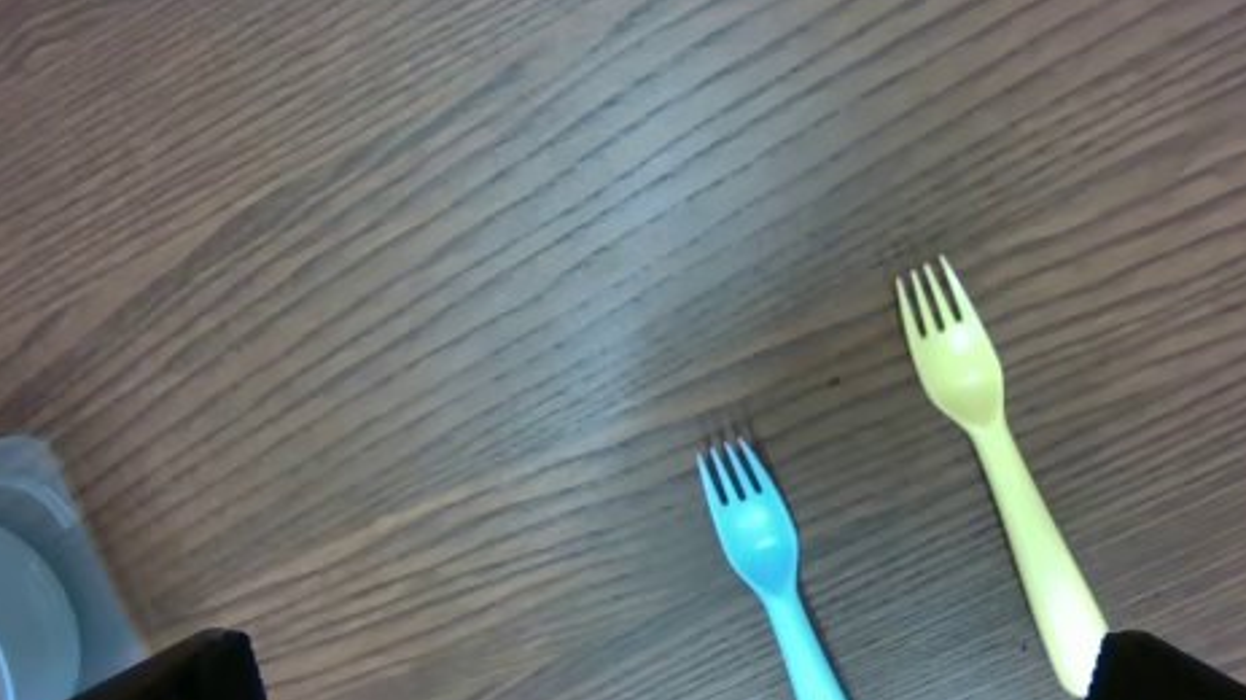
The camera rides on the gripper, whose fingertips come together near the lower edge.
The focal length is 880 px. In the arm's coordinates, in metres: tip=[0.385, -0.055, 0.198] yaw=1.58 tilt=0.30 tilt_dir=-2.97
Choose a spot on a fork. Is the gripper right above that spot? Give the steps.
Fork: at (749, 510)
Going straight down, the gripper lands at: (693, 386)
Gap right in the image ≈ 0.020 m
Gap up in the image ≈ -0.040 m
Image right, in the arm's axes = (cos(yaw), sin(yaw)) = (cos(1.58), sin(1.58)) = (-0.009, 1.000)
Image up, in the arm's axes = (-sin(yaw), cos(yaw)) = (-1.000, -0.009)
Move = gap right × image right + gap up × image up = 0.020 × (-0.009, 1.000) + (-0.040) × (-1.000, -0.009) = (0.040, 0.020) m
Target = tip + move = (0.385, -0.055) + (0.040, 0.020) = (0.425, -0.035) m
Distance to move = √(0.040² + 0.020²) = 0.045 m
Lined up (within 0.02 m)? 0.045 ≥ 0.02, so no
